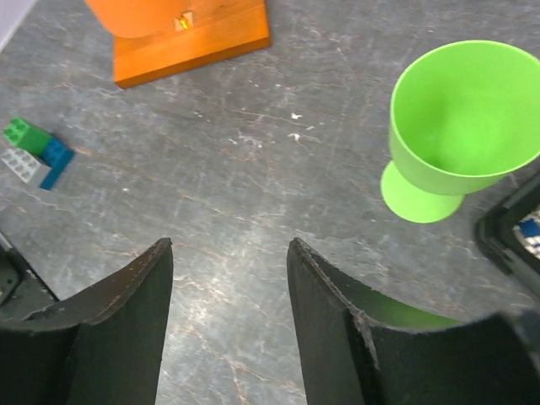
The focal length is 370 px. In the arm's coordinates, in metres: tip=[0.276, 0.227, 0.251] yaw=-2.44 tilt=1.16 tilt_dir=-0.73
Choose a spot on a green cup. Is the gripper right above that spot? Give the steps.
Green cup: at (477, 105)
Going straight down, the gripper lands at: (300, 277)
Gap right in the image ≈ 0.141 m
Gap up in the image ≈ 0.109 m
Image right, in the arm's axes = (cos(yaw), sin(yaw)) = (cos(-2.44), sin(-2.44)) = (-0.764, -0.645)
Image up, in the arm's axes = (-sin(yaw), cos(yaw)) = (0.645, -0.764)
Move = gap right × image right + gap up × image up = 0.141 × (-0.764, -0.645) + 0.109 × (0.645, -0.764) = (-0.037, -0.174) m
New position = tip + move = (0.276, 0.227) + (-0.037, -0.174) = (0.239, 0.053) m
Length of the move = √((-0.037)² + (-0.174)²) = 0.178 m
Lined up (within 0.02 m)? 0.178 ≥ 0.02, so no
